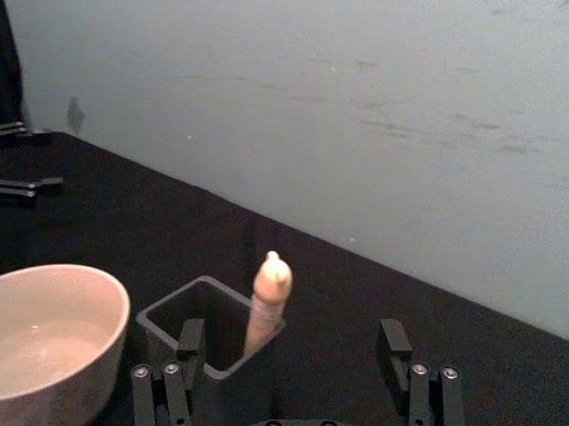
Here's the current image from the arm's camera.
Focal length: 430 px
Prompt: From the camera, how far is pixel [70, 292]? [mm] Leave out the unit.
Response: 341

Prompt: From the camera, how far is pixel [158, 199]? [mm] Leave out the unit.
Response: 613

Prompt: From the camera, how far is pixel [491, 389]? [mm] Leave out the unit.
Response: 353

Prompt: From the camera, how far is pixel [281, 193]? [mm] Leave out the unit.
Response: 568

